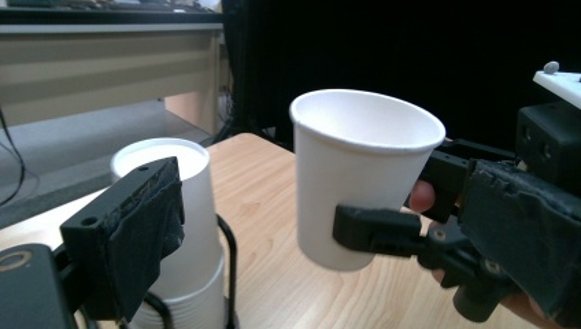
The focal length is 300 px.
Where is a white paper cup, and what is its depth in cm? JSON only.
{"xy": [341, 172], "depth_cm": 13.6}
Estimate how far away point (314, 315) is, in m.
0.316
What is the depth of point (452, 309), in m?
0.344
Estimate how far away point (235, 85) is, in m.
1.541
